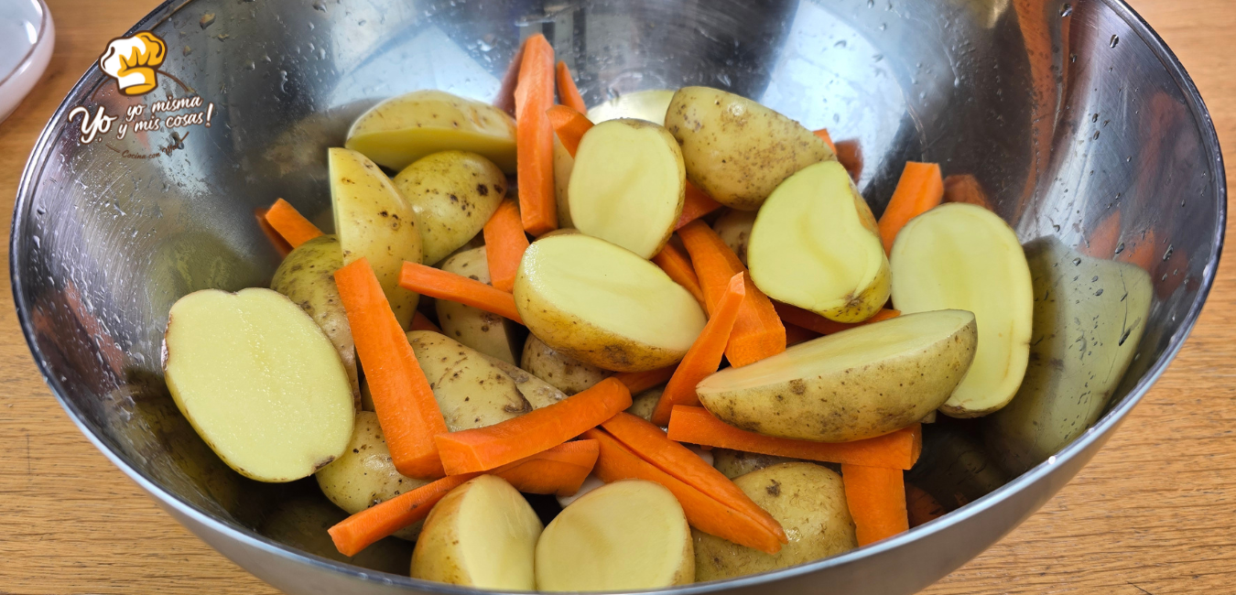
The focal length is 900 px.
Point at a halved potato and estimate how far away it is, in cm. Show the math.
Pixel: (850, 380)
Edges: (709, 409), (973, 351)
Apparent span = sqrt((973 - 709)^2 + (409 - 351)^2) = 270 px
True span: about 7.4 cm
Depth = focal length * true span / apparent span = 900 * 7.4 / 270 = 24.7 cm
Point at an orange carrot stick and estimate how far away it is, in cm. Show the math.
Pixel: (797, 449)
Edges: (671, 427), (916, 454)
Apparent span = sqrt((916 - 671)^2 + (454 - 427)^2) = 246 px
True span: about 7.3 cm
Depth = focal length * true span / apparent span = 900 * 7.3 / 246 = 26.7 cm
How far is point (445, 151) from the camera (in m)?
0.343
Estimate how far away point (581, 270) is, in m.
0.281
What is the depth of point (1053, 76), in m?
0.314
